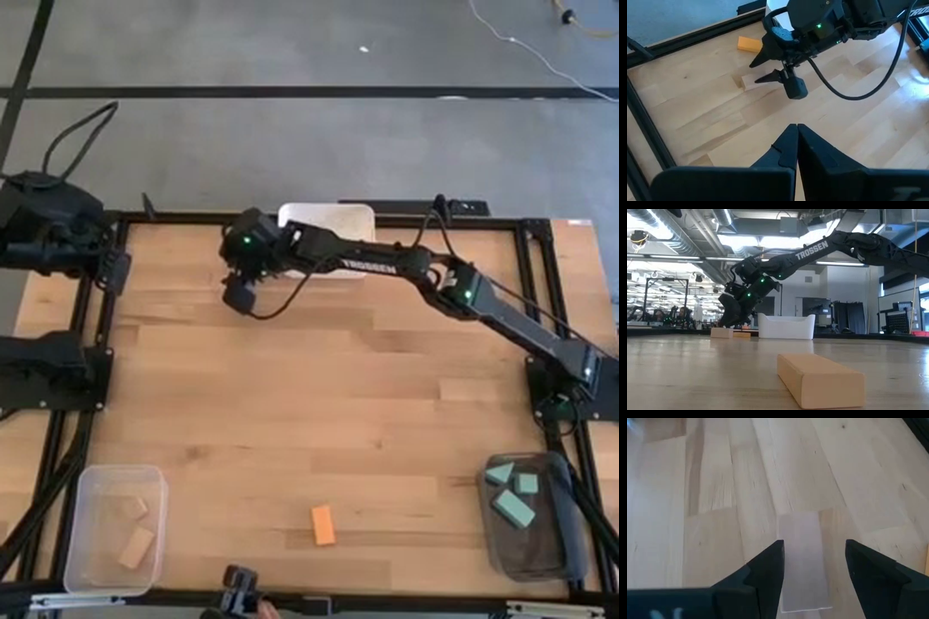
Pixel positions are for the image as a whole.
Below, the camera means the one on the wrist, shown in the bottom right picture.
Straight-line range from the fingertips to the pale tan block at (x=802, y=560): 0.036 m.
